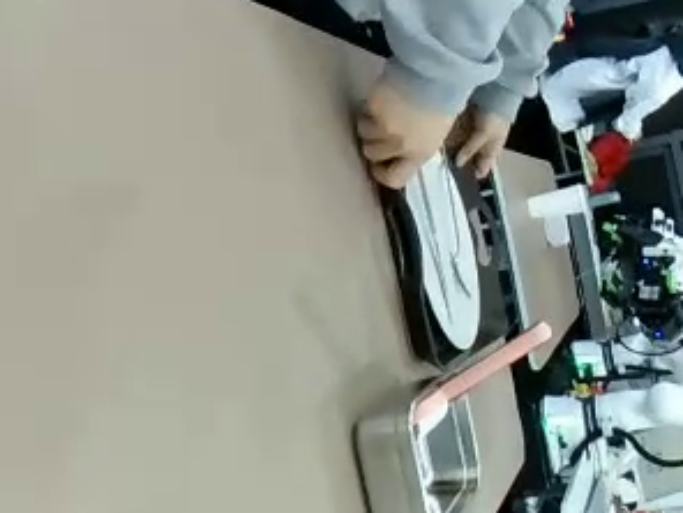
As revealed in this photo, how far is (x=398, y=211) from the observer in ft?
2.87

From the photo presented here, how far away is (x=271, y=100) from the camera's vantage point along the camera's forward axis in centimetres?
67.0

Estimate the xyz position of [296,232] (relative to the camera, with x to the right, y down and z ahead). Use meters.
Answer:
(-0.035, -0.019, 0.658)

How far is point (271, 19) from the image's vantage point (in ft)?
2.32

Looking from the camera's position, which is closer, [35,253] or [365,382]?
[35,253]

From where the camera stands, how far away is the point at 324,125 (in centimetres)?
76.1

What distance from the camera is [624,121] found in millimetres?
3056

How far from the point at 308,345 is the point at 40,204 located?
0.28 m

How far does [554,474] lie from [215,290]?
1857 millimetres

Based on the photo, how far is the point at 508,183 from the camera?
2.25 meters

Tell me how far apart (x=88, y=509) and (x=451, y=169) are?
84.0 centimetres

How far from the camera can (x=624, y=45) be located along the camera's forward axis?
3080 millimetres

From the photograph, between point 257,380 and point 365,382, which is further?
point 365,382

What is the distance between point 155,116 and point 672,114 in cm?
446.4

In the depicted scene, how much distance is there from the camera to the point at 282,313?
606mm

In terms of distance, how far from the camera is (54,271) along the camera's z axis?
0.39m

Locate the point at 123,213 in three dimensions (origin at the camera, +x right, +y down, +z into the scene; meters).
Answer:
(-0.120, -0.025, 0.455)

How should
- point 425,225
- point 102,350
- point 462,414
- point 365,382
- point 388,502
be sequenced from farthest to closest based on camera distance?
point 425,225 → point 462,414 → point 365,382 → point 388,502 → point 102,350

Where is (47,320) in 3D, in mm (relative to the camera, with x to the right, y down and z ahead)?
(-139, 28, 380)

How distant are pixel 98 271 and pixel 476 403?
0.72 m

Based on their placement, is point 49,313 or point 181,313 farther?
point 181,313

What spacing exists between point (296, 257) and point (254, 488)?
0.20 metres

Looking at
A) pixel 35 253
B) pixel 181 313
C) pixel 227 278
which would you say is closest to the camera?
pixel 35 253
